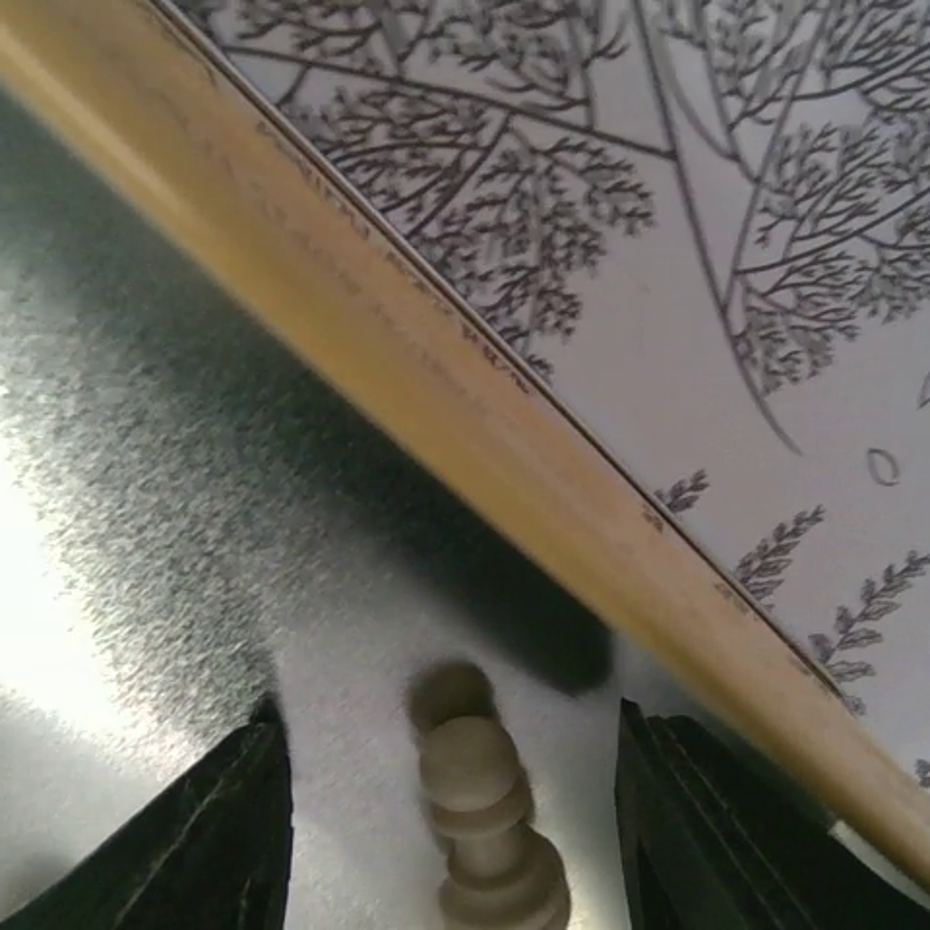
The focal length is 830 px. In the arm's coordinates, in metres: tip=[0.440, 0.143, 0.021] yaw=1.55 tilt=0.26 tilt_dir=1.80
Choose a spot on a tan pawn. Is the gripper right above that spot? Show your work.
Tan pawn: pixel (504, 892)
Where the gripper would land: (458, 730)
Error right in the image ≈ 0.004 m
Error up in the image ≈ -0.022 m
Image right, in the arm's axes = (cos(yaw), sin(yaw)) = (cos(1.55), sin(1.55)) = (0.021, 1.000)
Image up, in the arm's axes = (-sin(yaw), cos(yaw)) = (-1.000, 0.021)
Move = error right × image right + error up × image up = 0.004 × (0.021, 1.000) + (-0.022) × (-1.000, 0.021) = (0.022, 0.004) m
New position = tip + move = (0.440, 0.143) + (0.022, 0.004) = (0.462, 0.147) m
Length of the move = √(0.022² + 0.004²) = 0.022 m
Lined up (within 0.02 m)? 0.022 ≥ 0.02, so no
